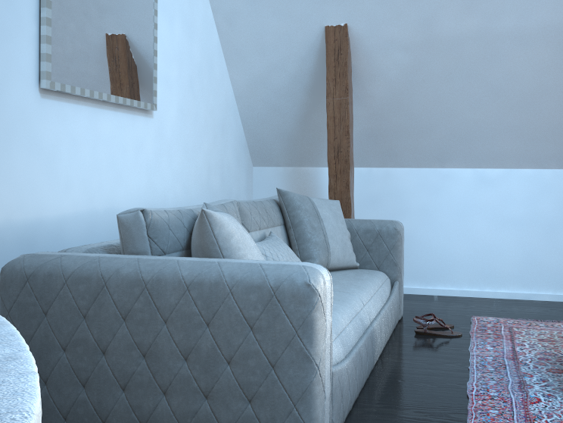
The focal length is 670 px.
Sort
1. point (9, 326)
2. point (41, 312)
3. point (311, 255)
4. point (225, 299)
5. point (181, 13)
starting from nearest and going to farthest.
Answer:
point (9, 326), point (225, 299), point (41, 312), point (311, 255), point (181, 13)

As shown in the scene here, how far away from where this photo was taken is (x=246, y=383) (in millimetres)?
2011

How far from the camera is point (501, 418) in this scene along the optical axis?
2.44 metres

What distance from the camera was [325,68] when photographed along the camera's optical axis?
15.0 ft

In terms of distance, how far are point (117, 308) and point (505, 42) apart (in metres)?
3.09

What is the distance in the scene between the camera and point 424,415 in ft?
8.20

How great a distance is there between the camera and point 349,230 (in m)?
4.12

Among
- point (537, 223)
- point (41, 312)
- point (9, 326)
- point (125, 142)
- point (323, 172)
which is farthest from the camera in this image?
point (323, 172)

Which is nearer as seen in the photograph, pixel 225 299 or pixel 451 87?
pixel 225 299

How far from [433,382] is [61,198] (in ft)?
5.85

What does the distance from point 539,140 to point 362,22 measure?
150 cm

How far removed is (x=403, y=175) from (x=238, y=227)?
9.39 ft

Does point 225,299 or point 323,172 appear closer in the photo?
point 225,299

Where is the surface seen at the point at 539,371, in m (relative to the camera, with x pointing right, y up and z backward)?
(1.19, -0.73, -3.04)

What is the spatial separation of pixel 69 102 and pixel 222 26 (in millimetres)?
1812

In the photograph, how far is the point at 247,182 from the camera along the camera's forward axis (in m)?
5.23

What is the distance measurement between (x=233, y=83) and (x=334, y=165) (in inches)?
38.8

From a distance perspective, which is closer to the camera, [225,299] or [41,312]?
[225,299]

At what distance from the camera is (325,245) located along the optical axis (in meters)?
3.75

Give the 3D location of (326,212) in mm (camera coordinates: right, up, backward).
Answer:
(262, -6, -3884)

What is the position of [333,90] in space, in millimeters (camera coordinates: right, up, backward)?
(344, 801, -4411)

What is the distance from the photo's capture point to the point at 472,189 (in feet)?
16.0

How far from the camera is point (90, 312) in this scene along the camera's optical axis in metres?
2.15
